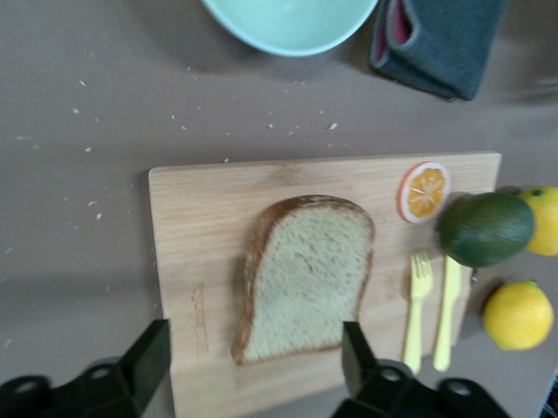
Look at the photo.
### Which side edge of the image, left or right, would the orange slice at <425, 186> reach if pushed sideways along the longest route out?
Left.

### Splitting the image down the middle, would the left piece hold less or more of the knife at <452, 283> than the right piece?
Less.

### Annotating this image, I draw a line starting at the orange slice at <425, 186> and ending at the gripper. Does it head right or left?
Left.

